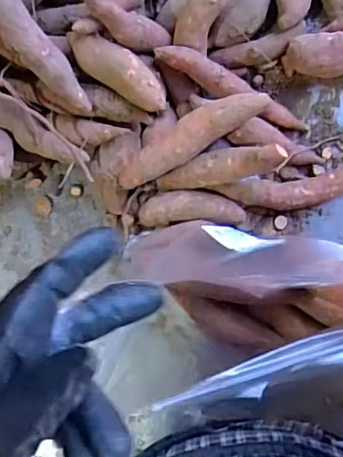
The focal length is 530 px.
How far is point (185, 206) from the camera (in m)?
0.454
